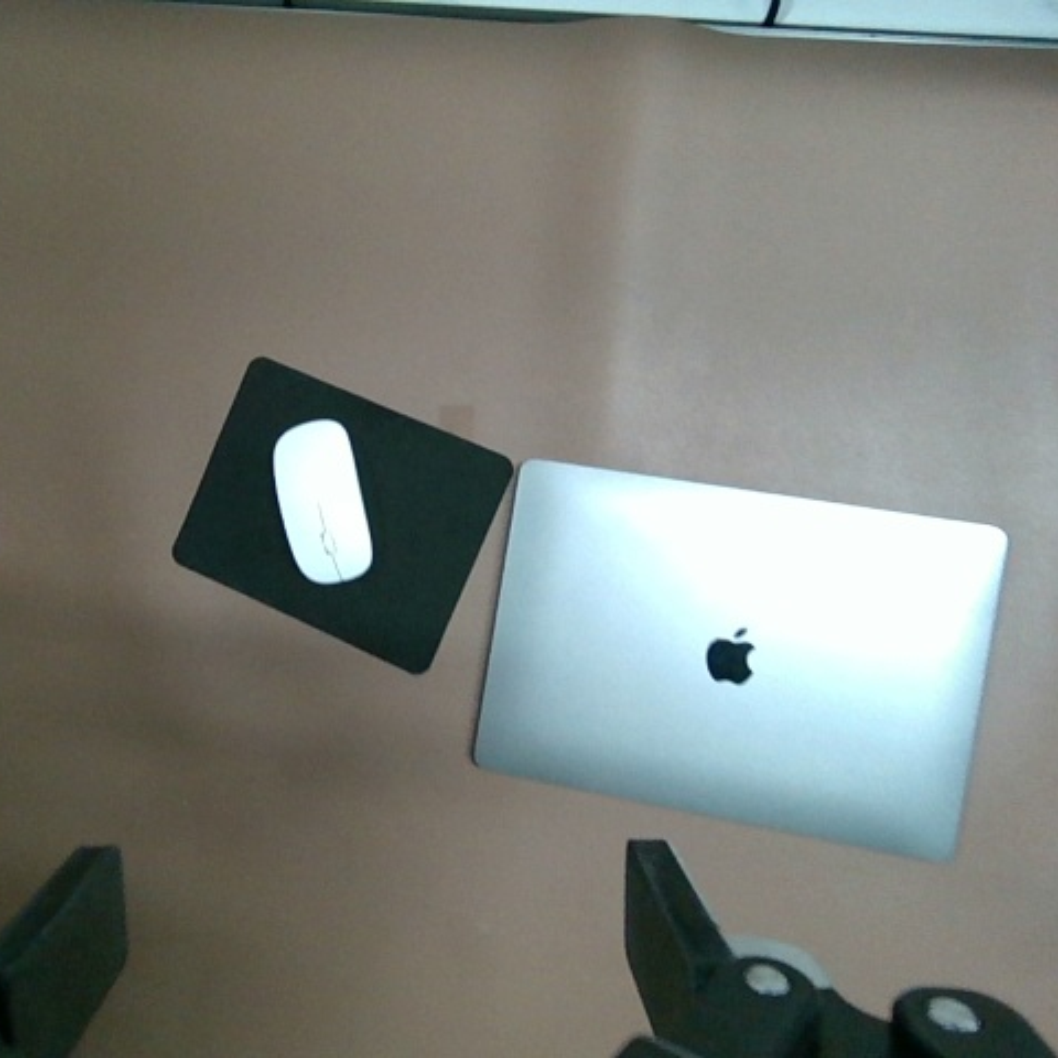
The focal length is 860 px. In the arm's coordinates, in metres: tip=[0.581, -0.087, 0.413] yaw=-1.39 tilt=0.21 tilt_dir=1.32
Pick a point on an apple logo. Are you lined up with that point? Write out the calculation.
Apple logo: pixel (726, 660)
Spot straight below the gripper: (534, 629)
Gap right in the picture ≈ 0.122 m
Gap up in the picture ≈ -0.020 m
Picture right, in the arm's axes = (cos(yaw), sin(yaw)) = (cos(-1.39), sin(-1.39)) = (0.180, -0.984)
Picture up, in the arm's axes = (-sin(yaw), cos(yaw)) = (0.984, 0.180)
Move = gap right × picture right + gap up × picture up = 0.122 × (0.180, -0.984) + (-0.020) × (0.984, 0.180) = (0.002, -0.124) m
New position = tip + move = (0.581, -0.087) + (0.002, -0.124) = (0.583, -0.211) m
Distance to move = √(0.002² + (-0.124)²) = 0.124 m
Lined up (within 0.02 m)? 0.124 ≥ 0.02, so no
